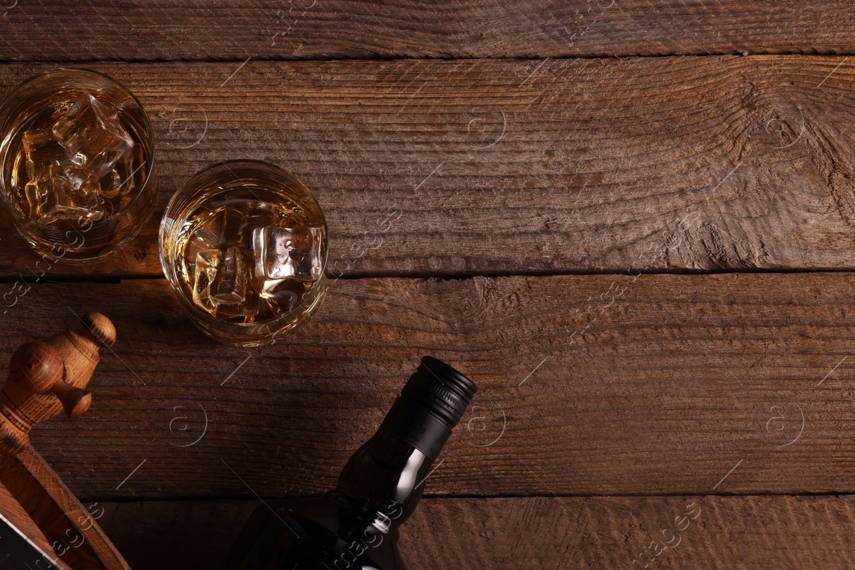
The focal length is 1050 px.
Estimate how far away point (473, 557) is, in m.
0.583
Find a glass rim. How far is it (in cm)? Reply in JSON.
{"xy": [44, 75], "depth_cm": 55.2}
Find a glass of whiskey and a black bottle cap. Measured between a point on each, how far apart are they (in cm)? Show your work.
Glass of whiskey: pixel (72, 163), depth ≈ 55.9 cm
Black bottle cap: pixel (430, 406), depth ≈ 49.8 cm
Difference in the image plane ≈ 22.1 cm
Depth difference = 55.9 - 49.8 = 6.1 cm
Distance = sqrt(difference in the image plane^2 + depth difference^2) = sqrt(22.1^2 + 6.1^2) = 22.9 cm
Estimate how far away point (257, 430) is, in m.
0.580
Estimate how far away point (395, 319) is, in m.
0.589
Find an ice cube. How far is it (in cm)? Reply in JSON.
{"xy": [92, 135], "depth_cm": 55.9}
